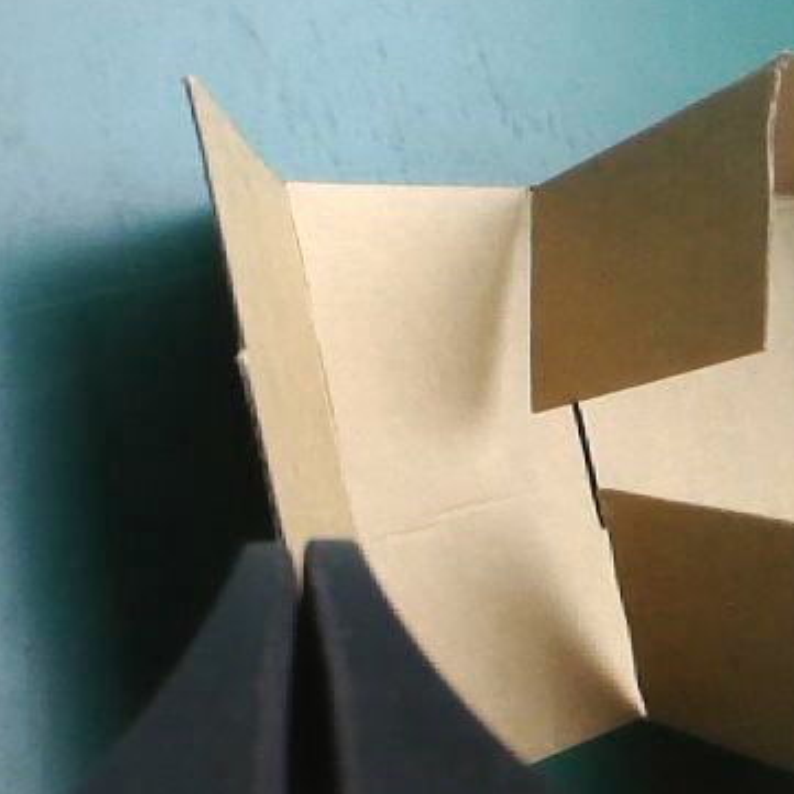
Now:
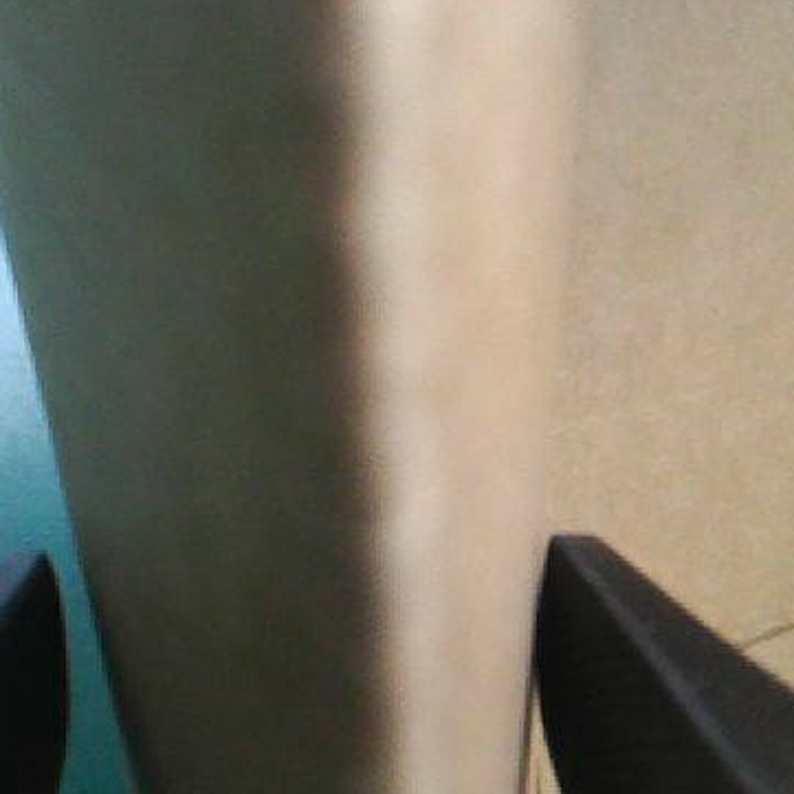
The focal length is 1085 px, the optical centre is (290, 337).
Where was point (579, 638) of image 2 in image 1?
on the gripper
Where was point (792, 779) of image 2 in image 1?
on the gripper
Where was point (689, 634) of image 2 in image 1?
on the gripper
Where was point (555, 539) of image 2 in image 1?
on the gripper
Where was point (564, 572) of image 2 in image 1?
on the gripper
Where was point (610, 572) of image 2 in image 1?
on the gripper
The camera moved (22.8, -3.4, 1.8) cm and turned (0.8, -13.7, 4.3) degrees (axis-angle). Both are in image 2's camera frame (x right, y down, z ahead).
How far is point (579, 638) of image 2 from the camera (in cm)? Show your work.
Same point in image 1: it moves with the camera, so can't triangulate
Depth by eye ≈ 10.3 cm
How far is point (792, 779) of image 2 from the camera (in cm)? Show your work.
Same point in image 1: it moves with the camera, so can't triangulate
Depth by eye ≈ 7.2 cm
